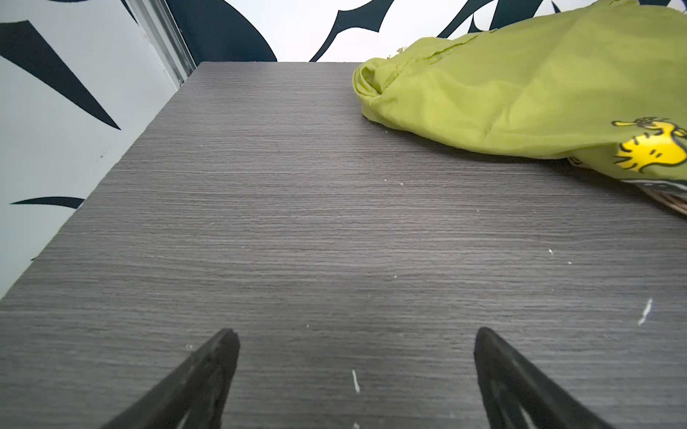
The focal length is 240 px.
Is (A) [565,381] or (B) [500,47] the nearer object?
(A) [565,381]

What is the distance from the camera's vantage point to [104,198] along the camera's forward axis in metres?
0.227

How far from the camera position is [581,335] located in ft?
0.470

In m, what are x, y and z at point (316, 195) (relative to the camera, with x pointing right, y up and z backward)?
(-0.023, 0.016, -0.216)

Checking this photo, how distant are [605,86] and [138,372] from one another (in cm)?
36.3

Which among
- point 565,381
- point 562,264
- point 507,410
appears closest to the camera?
point 507,410

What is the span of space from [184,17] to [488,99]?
43.9 centimetres

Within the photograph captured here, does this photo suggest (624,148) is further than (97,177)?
No

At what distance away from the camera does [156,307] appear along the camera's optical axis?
0.168 m

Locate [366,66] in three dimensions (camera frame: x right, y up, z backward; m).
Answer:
(0.023, 0.132, -0.225)

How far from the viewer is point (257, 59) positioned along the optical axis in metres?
0.399

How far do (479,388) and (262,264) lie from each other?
15.1cm

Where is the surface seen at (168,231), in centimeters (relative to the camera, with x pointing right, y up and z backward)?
(-14.1, -1.2, -20.4)

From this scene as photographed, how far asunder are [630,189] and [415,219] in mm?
193

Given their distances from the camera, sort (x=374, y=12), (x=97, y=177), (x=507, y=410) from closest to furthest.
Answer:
(x=507, y=410), (x=97, y=177), (x=374, y=12)

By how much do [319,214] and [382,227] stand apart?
2.07 inches

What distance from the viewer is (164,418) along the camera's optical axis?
0.214 feet

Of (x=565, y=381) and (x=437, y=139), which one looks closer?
(x=565, y=381)

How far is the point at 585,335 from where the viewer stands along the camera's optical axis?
5.64 inches

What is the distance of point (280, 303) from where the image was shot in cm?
16.5

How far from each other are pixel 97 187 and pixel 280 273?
20.4 centimetres

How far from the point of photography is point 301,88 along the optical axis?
0.322 metres

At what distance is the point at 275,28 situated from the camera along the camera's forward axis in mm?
364
